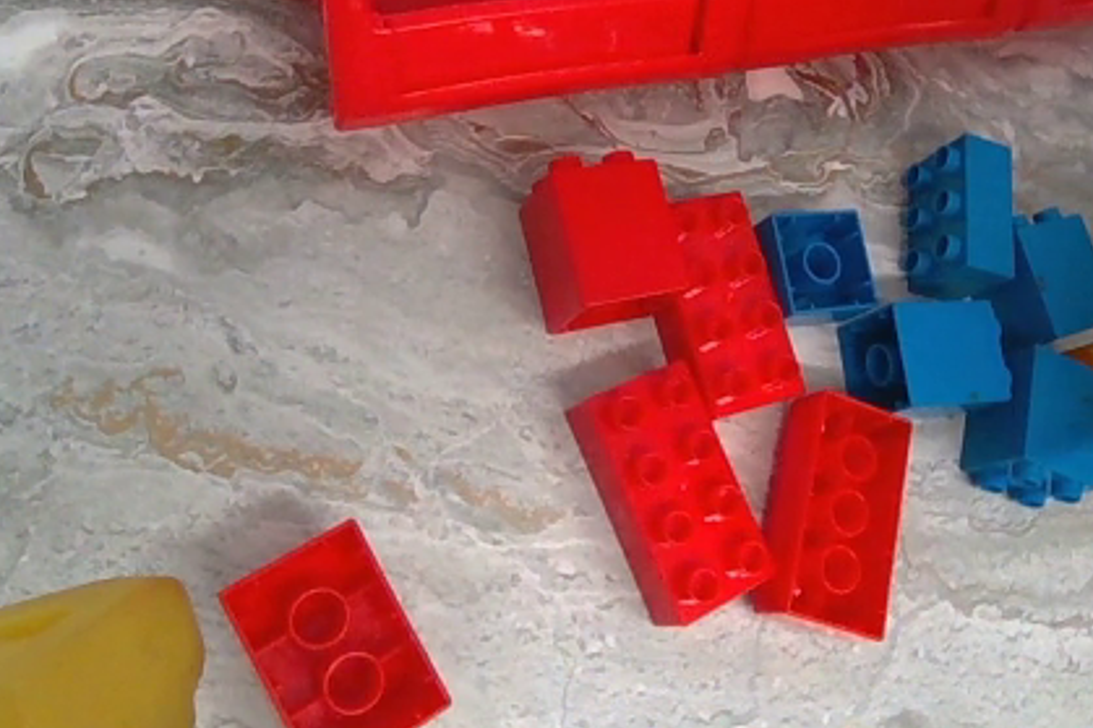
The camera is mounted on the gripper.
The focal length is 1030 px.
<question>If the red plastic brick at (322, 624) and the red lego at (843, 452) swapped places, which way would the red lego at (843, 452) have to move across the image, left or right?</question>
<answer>left</answer>
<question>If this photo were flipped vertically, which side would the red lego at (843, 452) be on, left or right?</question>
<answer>right</answer>
